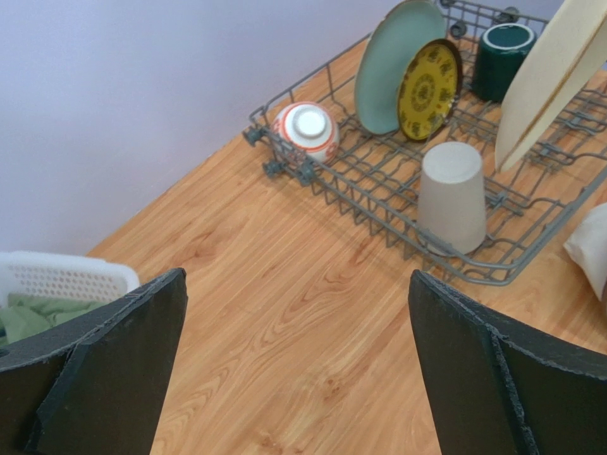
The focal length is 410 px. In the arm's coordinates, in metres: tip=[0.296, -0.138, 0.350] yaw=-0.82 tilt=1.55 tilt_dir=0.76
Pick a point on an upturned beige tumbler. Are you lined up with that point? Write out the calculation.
Upturned beige tumbler: pixel (453, 194)
Going straight down, the gripper lands: below the image
Offset right in the image ≈ 0.119 m
Offset up in the image ≈ 0.226 m
Image right, in the arm's axes = (cos(yaw), sin(yaw)) = (cos(-0.82), sin(-0.82)) = (0.682, -0.731)
Image up, in the arm's axes = (-sin(yaw), cos(yaw)) = (0.731, 0.682)
Move = offset right * image right + offset up * image up = 0.119 * (0.682, -0.731) + 0.226 * (0.731, 0.682) = (0.246, 0.067) m
New position = tip + move = (0.296, -0.138) + (0.246, 0.067) = (0.542, -0.071) m
Length of the move = sqrt(0.246^2 + 0.067^2) = 0.255 m
Lined up (within 0.02 m)? 0.255 >= 0.02, so no
